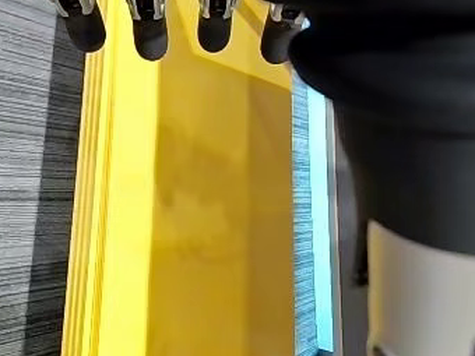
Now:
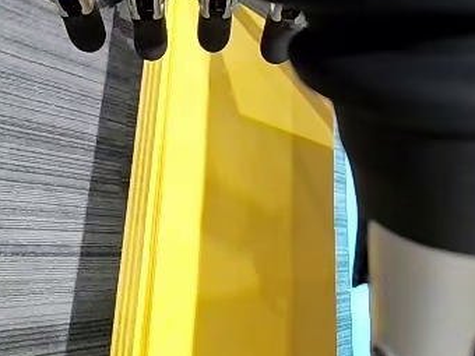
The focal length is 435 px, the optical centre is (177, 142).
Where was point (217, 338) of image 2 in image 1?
[173, 270]
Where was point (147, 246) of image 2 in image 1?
[99, 182]
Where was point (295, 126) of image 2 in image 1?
[252, 67]
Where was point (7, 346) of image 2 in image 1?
out of view
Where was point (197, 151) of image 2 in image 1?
[150, 90]
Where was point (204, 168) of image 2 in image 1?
[157, 107]
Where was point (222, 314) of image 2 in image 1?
[178, 248]
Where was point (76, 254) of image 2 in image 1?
[34, 199]
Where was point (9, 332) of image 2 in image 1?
out of view
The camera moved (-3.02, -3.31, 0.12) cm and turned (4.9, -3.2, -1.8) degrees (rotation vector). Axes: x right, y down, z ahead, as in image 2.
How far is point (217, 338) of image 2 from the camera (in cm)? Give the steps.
Match in image 1: (173, 270)
Lens distortion: small
Corrected for the turn = (173, 270) rotated by (-4.9, 3.2, 1.8) degrees = (193, 312)
Parallax in y = 312 - 338 = -26 px
Pixels from centre = 312 - 142 = 170 px
Depth = (focal length · move down - pixels from centre · move ahead) / parallax = (435 · (-3.31) - 170 · 0.12) / (-26) = (-1439.85 - 20.4) / (-26) = -1460.25 / (-26) = 56.2 cm
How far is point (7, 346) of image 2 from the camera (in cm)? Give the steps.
Match in image 1: out of view, so can't triangulate
Estimated depth ≈ 56.8 cm
